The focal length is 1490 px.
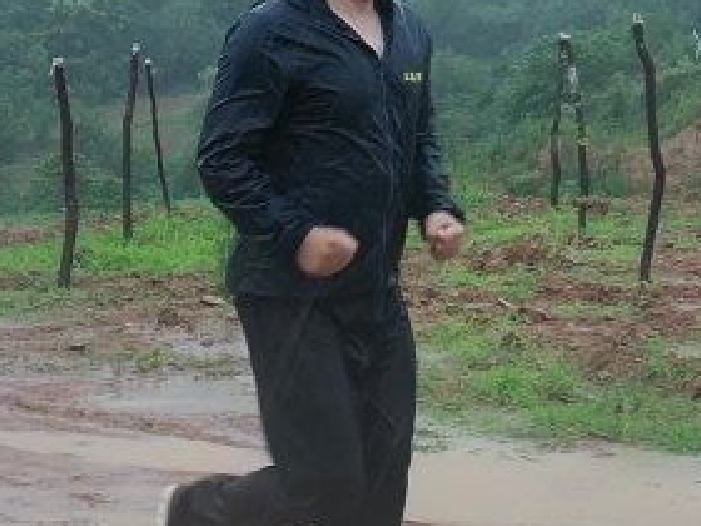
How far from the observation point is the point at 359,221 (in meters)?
3.17

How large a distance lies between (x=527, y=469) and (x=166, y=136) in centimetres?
3535

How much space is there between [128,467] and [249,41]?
282 centimetres

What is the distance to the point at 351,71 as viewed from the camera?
3.13 metres

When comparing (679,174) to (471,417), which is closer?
(471,417)

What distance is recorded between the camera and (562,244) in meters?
14.0

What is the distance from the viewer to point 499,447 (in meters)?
5.96

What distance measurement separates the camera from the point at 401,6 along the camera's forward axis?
346 cm

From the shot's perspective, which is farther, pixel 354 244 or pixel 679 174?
pixel 679 174

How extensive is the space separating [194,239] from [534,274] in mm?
4493

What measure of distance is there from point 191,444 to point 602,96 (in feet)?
78.0

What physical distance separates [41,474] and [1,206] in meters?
23.8

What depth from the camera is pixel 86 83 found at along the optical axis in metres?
41.7

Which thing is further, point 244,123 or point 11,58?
point 11,58

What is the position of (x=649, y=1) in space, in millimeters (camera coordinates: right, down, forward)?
(9183, -8050, 45023)

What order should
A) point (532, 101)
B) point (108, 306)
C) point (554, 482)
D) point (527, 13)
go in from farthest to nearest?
point (527, 13), point (532, 101), point (108, 306), point (554, 482)

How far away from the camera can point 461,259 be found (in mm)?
13612

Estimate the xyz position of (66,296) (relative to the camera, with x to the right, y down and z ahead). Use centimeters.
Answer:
(-214, 26, 1151)

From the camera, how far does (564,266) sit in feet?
41.1

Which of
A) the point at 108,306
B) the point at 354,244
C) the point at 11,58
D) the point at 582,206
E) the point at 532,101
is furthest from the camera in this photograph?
the point at 11,58

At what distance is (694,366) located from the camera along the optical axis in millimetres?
7184

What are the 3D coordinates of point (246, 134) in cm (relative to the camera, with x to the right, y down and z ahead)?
(-21, -27, 311)

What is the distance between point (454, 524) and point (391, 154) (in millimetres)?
1887
